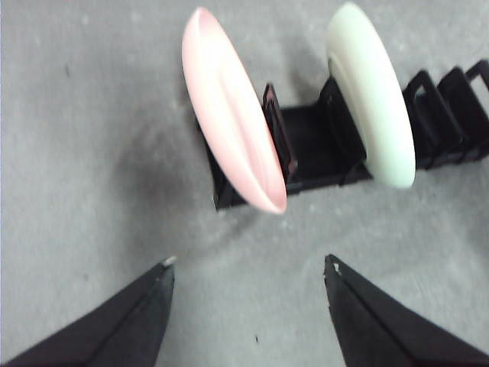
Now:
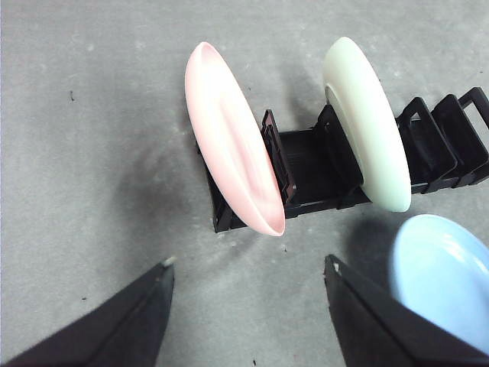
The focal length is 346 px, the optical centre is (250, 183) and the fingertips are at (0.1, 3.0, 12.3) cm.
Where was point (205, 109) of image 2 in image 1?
[203, 80]
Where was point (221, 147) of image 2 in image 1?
[221, 121]
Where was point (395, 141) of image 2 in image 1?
[400, 114]
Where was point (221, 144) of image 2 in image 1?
[220, 117]
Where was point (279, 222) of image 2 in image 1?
[280, 198]
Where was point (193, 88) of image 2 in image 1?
[191, 60]
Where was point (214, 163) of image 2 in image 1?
[214, 138]
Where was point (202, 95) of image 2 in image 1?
[200, 66]
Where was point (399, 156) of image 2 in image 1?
[404, 129]
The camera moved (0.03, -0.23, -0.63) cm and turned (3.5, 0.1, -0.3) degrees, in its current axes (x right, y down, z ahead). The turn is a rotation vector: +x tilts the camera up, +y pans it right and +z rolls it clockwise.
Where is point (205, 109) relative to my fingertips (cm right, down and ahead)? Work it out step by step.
Match in image 1: (203, 80)
Lens distortion: small
Without the rotation = (203, 80) rotated by (-3.5, -0.1, 0.3) degrees = (204, 102)
Disparity in y = 102 − 109 = -7 px, too small to triangulate
Estimated depth ≈ 27.0 cm
Right of the camera = (x − centre x) × depth ÷ focal length = (205 − 250) × 27.0 ÷ 346 = -3.5 cm
Down from the camera = (y − centre y) × depth ÷ focal length = (109 − 183) × 27.0 ÷ 346 = -5.8 cm
Offset = (right, down, depth) − fingertips = (-3.5, -5.8, 27.0) − (0.1, 3.0, 12.3) = (-3.6, -8.8, 14.7) cm
Would the fingertips close on that exact spot? no
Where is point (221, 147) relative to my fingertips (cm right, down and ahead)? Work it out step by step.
Match in image 1: (221, 121)
Lens distortion: small
Without the rotation = (221, 121) rotated by (-3.5, -0.1, 0.3) degrees = (221, 142)
Disparity in y = 142 − 147 = -5 px, too small to triangulate
Estimated depth ≈ 26.4 cm
Right of the camera = (x − centre x) × depth ÷ focal length = (221 − 250) × 26.4 ÷ 346 = -2.2 cm
Down from the camera = (y − centre y) × depth ÷ focal length = (147 − 183) × 26.4 ÷ 346 = -2.7 cm
Offset = (right, down, depth) − fingertips = (-2.2, -2.7, 26.4) − (0.1, 3.0, 12.3) = (-2.3, -5.7, 14.1) cm
Would the fingertips close on that exact spot? no
